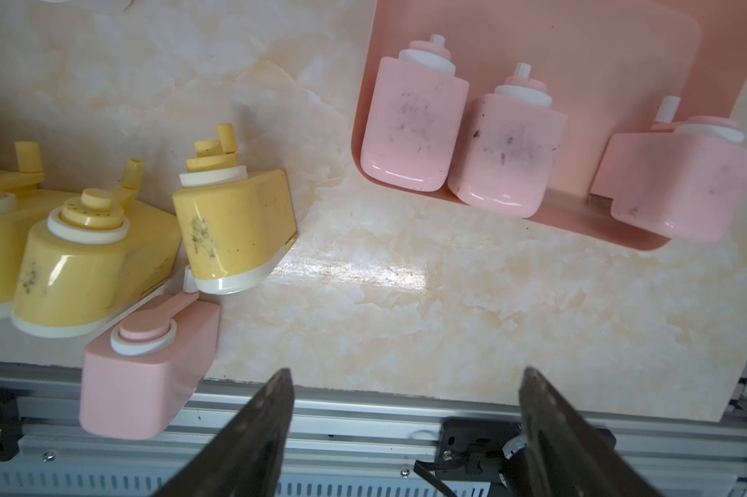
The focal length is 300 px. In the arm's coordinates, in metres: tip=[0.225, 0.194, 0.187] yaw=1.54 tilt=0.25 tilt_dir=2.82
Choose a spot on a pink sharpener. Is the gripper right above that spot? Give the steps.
Pink sharpener: at (146, 365)
Spot straight below the gripper: (394, 233)
Gap right in the picture: about -0.167 m
Gap up in the picture: about -0.063 m
Picture right, in the arm's axes = (cos(yaw), sin(yaw)) = (cos(1.54), sin(1.54)) = (0.031, 1.000)
Picture up, in the arm's axes = (-sin(yaw), cos(yaw)) = (-1.000, 0.031)
Move = gap right * picture right + gap up * picture up = -0.167 * (0.031, 1.000) + (-0.063) * (-1.000, 0.031) = (0.058, -0.169) m
Goal = tip + move = (0.225, 0.194) + (0.058, -0.169) = (0.283, 0.025) m
Length of the move = sqrt(0.058^2 + (-0.169)^2) = 0.179 m
Lined up (within 0.02 m)? 0.179 >= 0.02, so no
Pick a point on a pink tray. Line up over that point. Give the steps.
Pink tray: at (627, 33)
Spot straight below the gripper: (394, 233)
Gap right in the picture: about 0.189 m
Gap up in the picture: about 0.156 m
Picture right, in the arm's axes = (cos(yaw), sin(yaw)) = (cos(1.54), sin(1.54)) = (0.031, 1.000)
Picture up, in the arm's axes = (-sin(yaw), cos(yaw)) = (-1.000, 0.031)
Move = gap right * picture right + gap up * picture up = 0.189 * (0.031, 1.000) + 0.156 * (-1.000, 0.031) = (-0.150, 0.194) m
Goal = tip + move = (0.225, 0.194) + (-0.150, 0.194) = (0.075, 0.388) m
Length of the move = sqrt((-0.150)^2 + 0.194^2) = 0.245 m
Lined up before the move (within 0.02 m)? 0.245 >= 0.02, so no
